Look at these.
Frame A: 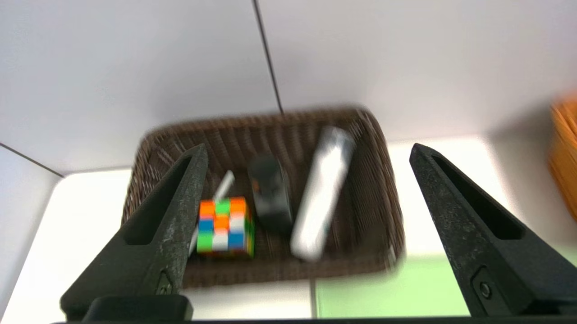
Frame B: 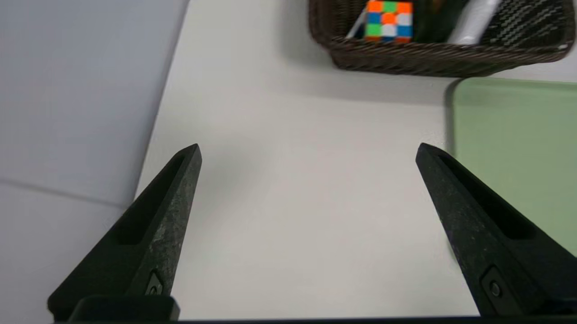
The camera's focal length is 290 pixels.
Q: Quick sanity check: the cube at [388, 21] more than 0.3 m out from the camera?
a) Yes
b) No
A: a
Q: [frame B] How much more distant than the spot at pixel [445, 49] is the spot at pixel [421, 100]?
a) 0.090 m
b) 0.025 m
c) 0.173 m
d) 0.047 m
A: a
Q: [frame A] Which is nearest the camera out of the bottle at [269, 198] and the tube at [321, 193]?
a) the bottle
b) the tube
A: a
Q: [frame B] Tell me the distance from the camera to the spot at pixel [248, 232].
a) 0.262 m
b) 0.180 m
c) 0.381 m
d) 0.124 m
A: c
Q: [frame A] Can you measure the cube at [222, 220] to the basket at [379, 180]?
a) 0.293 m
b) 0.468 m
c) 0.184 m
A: c
